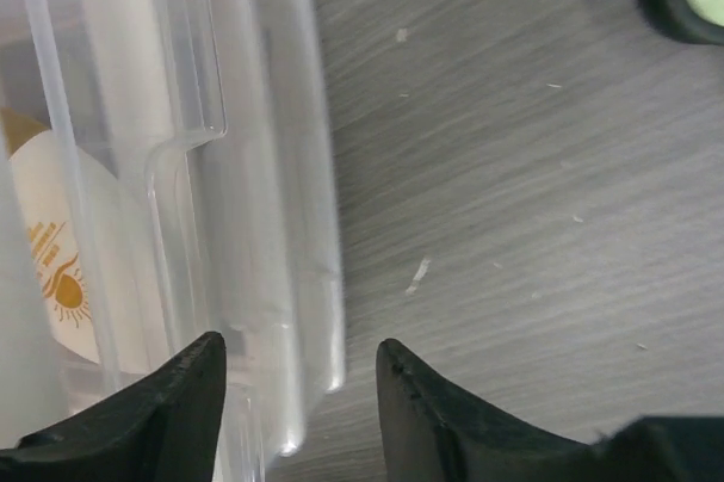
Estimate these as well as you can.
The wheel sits 17 cm from the gripper's fingertips.
